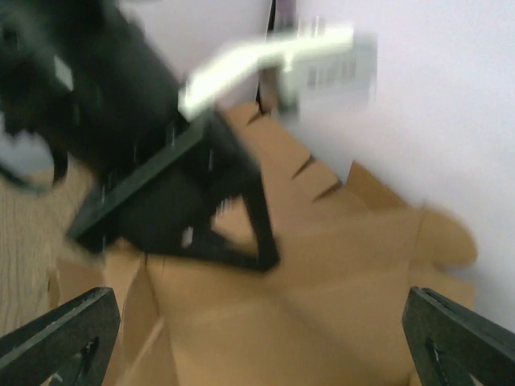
Operator check: the paper box located at column 315, row 321 left or right of TCP? Answer in a sentence.
The lateral correction needed for the paper box located at column 315, row 321 is to the right.
From this vantage point, how far off is the paper box located at column 315, row 321? Answer in a sentence.
The distance from the camera to the paper box located at column 315, row 321 comes out to 8.6 inches.
